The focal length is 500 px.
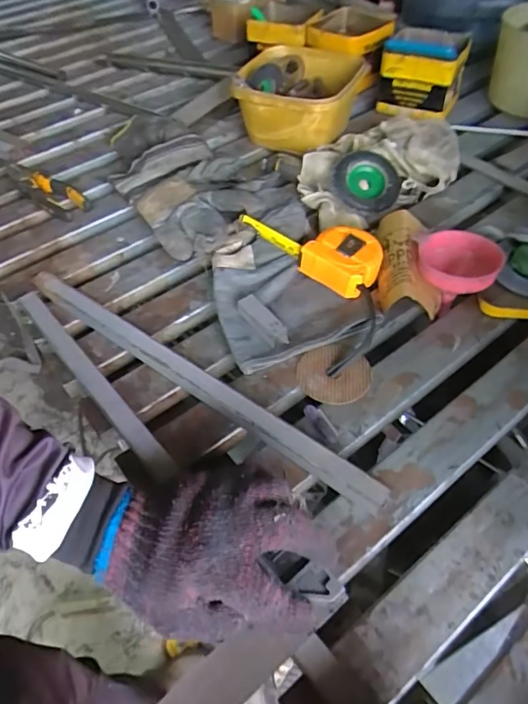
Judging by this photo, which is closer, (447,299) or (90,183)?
(447,299)

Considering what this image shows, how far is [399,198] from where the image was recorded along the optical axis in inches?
25.42

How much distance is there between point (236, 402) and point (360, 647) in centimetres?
21.1

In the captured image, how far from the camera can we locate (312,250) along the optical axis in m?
0.55

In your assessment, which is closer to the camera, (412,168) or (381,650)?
(381,650)

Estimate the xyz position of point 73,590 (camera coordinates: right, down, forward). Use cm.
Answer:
(-44.9, 56.2, 117.2)

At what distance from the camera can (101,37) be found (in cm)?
108.9

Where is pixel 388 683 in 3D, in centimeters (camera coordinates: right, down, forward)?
(8.3, 22.1, 33.2)

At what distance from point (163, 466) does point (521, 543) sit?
0.29 metres

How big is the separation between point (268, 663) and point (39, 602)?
105.8cm

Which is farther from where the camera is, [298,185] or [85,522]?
[298,185]

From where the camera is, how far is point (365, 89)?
838 mm

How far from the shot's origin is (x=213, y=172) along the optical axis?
24.69 inches

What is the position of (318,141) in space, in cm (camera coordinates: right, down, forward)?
(7.9, -30.4, 71.8)

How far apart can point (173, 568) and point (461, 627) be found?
0.681 ft

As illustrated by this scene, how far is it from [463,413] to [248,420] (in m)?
0.20

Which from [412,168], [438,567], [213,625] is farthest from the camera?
[412,168]

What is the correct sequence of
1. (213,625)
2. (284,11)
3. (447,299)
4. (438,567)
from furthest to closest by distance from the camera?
(284,11), (447,299), (438,567), (213,625)

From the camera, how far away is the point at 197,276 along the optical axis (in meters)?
0.59

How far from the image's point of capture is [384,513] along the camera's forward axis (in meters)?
0.40

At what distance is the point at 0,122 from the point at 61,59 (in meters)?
0.23

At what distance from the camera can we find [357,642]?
1.139 ft

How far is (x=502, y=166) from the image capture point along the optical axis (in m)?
0.67
